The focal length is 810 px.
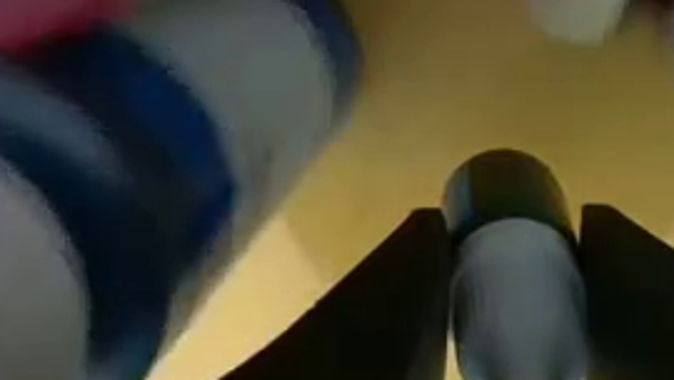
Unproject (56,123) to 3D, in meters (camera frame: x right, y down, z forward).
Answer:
(-0.021, -0.005, 0.064)

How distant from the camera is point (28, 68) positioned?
0.067m

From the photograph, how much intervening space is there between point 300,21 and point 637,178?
2.54 inches

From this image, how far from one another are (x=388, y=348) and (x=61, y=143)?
0.099ft

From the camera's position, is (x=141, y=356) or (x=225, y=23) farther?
(x=225, y=23)

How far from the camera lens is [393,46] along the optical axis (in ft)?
0.436

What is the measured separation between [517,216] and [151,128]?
46mm

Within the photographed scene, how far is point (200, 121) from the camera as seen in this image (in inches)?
2.99

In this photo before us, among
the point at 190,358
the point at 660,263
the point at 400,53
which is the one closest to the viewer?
the point at 660,263

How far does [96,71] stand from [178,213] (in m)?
0.014

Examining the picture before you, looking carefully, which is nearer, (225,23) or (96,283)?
(96,283)

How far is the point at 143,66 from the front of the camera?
0.074 m

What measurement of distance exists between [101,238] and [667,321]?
0.158ft

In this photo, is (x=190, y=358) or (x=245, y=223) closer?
(x=245, y=223)

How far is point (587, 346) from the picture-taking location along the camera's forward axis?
7.7 cm

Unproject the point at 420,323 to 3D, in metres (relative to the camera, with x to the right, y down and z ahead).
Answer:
(0.008, 0.012, 0.072)

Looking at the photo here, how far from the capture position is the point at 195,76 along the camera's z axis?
0.257 ft

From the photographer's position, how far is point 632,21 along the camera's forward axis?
0.123 m

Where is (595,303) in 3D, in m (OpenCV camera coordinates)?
(0.024, 0.011, 0.075)

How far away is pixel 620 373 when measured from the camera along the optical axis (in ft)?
0.224

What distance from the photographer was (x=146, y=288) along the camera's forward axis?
0.065 m

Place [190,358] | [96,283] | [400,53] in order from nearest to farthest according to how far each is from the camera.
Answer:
[96,283] < [400,53] < [190,358]
